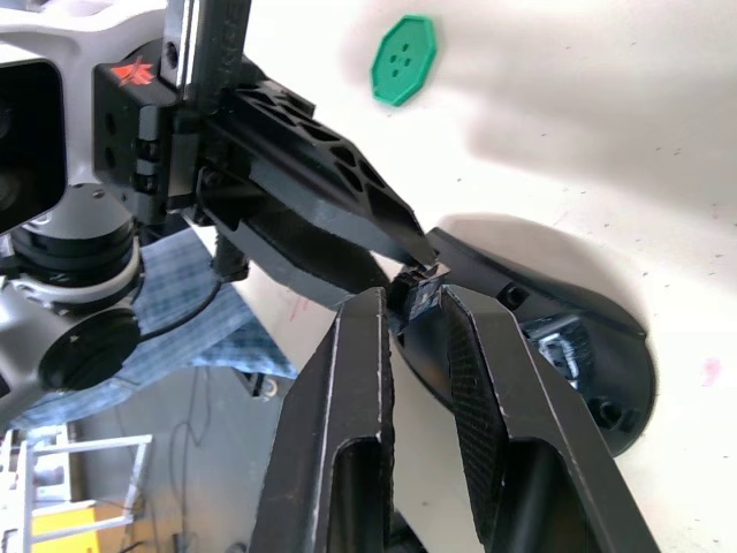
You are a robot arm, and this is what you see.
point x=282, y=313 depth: 30.9 cm
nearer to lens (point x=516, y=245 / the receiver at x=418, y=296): The receiver at x=418, y=296
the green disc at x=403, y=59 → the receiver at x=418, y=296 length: 16.7 cm
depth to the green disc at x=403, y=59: 22.9 cm
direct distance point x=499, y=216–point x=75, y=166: 15.1 cm
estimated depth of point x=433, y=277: 10.6 cm
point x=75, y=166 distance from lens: 13.1 cm
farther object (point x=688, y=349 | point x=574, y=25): Point x=574, y=25
